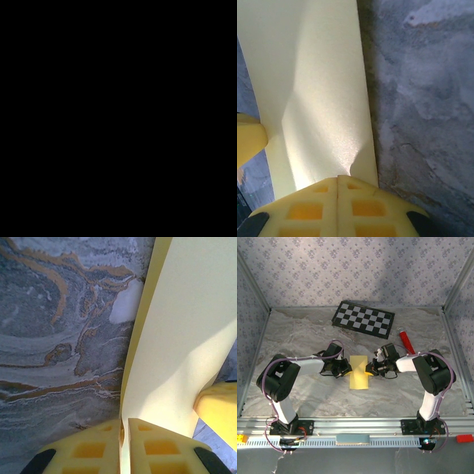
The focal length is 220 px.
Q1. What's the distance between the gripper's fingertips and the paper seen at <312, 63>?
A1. About 5.2 cm.

